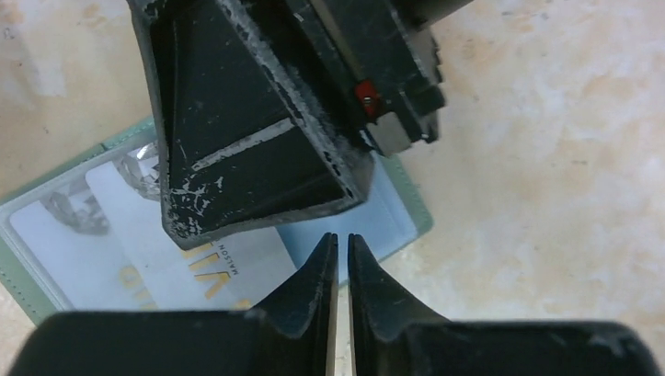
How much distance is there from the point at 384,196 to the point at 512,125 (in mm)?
75

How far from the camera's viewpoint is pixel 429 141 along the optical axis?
0.316 feet

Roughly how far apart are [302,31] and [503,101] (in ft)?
0.446

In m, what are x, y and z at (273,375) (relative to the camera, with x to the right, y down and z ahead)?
(-0.005, 0.015, 0.032)

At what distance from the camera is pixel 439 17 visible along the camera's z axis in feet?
0.316

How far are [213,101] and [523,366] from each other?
9.2 cm

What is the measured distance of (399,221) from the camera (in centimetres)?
17.8

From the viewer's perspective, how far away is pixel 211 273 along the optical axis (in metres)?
0.158

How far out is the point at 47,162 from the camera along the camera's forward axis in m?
0.158

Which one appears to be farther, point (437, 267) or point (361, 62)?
point (437, 267)

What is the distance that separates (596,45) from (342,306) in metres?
0.196

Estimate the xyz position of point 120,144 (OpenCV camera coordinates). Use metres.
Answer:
(-0.080, -0.016, 0.151)

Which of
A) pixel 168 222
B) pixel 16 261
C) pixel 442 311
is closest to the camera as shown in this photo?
pixel 168 222

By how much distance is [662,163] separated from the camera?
0.208m

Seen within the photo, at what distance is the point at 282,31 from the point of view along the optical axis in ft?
0.274

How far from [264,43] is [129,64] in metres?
0.110

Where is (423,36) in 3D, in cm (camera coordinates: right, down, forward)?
(2.4, -3.9, 10.2)

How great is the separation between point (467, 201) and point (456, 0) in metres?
0.117

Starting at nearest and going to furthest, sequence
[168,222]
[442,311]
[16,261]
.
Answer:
[168,222] < [16,261] < [442,311]

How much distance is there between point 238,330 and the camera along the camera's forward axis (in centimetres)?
3.3

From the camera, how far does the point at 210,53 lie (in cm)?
9.6

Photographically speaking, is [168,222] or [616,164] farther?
[616,164]
